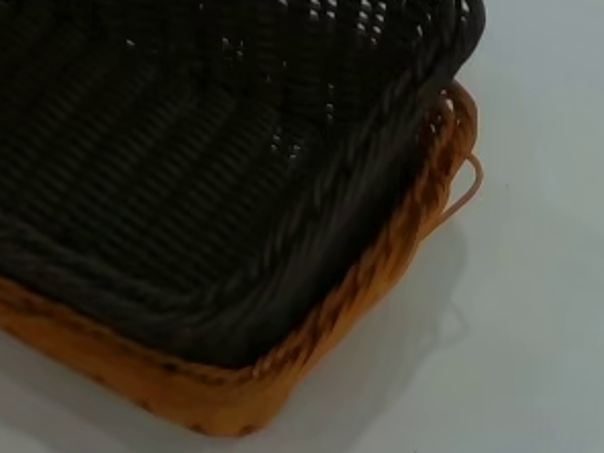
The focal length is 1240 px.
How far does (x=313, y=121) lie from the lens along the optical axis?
1.959 ft

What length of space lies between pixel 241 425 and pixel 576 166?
0.24 m

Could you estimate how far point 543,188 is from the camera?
2.037ft

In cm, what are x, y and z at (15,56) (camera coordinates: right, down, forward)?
(-14.1, -8.4, 63.4)

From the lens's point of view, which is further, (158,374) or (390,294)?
(390,294)

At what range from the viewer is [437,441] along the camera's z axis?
20.90 inches

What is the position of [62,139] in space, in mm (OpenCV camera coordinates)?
(-113, -41, 600)

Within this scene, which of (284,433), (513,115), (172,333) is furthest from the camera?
(513,115)

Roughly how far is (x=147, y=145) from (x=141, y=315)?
19.4cm

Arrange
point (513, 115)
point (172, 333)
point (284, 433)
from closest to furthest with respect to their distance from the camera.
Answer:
point (172, 333)
point (284, 433)
point (513, 115)

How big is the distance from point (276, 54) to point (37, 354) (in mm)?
174

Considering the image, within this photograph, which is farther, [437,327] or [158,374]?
[437,327]

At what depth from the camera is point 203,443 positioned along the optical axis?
1.740 ft

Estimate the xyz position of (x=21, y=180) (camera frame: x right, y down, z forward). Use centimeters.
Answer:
(-12.9, -2.1, 58.5)

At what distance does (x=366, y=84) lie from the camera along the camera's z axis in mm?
553

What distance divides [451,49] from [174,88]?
0.19m

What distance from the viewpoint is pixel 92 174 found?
58.8 centimetres

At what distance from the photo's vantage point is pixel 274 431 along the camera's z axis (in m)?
0.53

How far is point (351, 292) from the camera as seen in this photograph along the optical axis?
0.47m

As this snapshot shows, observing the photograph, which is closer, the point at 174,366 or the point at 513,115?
the point at 174,366

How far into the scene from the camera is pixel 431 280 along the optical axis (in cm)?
58.5

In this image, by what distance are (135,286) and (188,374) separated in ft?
0.14

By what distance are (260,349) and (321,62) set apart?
16.6 cm
